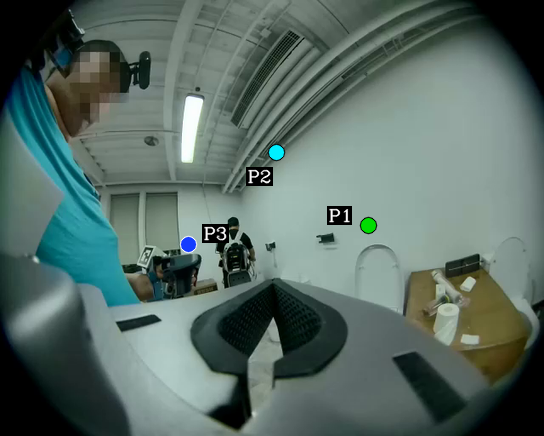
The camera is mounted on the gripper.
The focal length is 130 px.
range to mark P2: 1.89 m
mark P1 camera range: 1.02 m
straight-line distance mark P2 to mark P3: 2.46 m
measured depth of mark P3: 2.34 m
